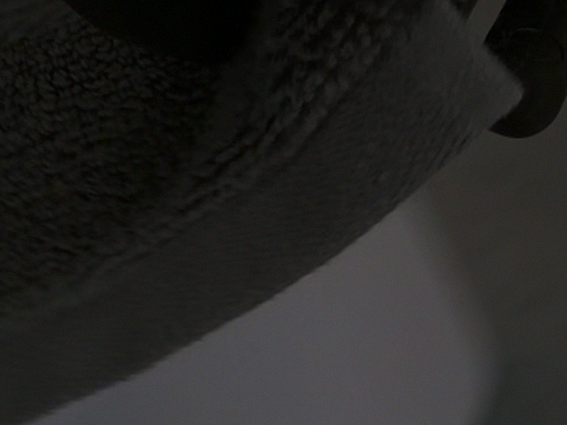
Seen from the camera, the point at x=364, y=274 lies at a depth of 550 mm.
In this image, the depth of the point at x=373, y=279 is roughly 556 mm.
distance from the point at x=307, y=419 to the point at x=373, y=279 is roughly 156 mm
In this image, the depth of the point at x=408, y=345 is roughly 559 mm.
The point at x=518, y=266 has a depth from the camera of 603 mm.
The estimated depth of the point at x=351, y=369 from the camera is 487 mm.
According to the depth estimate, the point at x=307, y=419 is 433 mm from the camera.
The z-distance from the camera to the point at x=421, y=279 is 617 mm.
